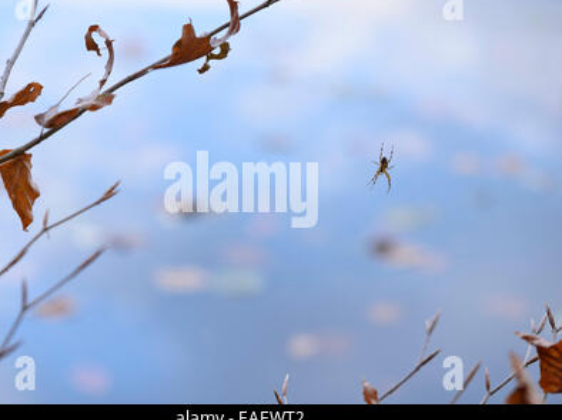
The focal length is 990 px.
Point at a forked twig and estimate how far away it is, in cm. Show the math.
Position in the image: (421, 358)
Edge pixels: (380, 402), (438, 312)
Size in the image = sqrt((438 - 380)**2 + (402 - 312)**2) = 107 px
Real size ~ 6.2 cm
Depth = focal length * real size / size in the image = 990 * 6.2 / 107 = 57.4 cm
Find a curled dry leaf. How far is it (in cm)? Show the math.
Position in the image: (90, 98)
Edge pixels: (60, 127), (113, 40)
Size in the image = sqrt((113 - 60)**2 + (127 - 40)**2) = 102 px
Real size ~ 5.5 cm
Depth = focal length * real size / size in the image = 990 * 5.5 / 102 = 53.4 cm
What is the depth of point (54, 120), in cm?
53.6
